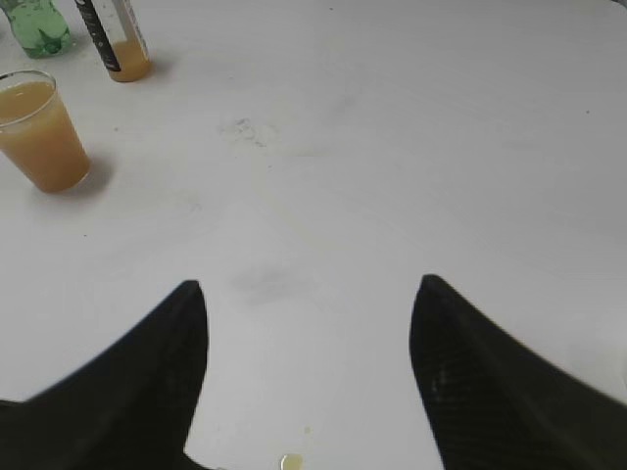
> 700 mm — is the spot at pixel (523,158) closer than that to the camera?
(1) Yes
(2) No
1
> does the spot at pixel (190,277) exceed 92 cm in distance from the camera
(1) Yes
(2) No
2
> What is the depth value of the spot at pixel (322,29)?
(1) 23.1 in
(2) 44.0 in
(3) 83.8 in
1
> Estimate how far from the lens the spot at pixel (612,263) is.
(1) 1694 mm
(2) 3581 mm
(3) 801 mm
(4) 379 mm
4
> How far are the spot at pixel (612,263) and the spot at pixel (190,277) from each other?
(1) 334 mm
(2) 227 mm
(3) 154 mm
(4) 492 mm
1
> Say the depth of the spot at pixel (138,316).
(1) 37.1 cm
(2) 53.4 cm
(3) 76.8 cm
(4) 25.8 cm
1
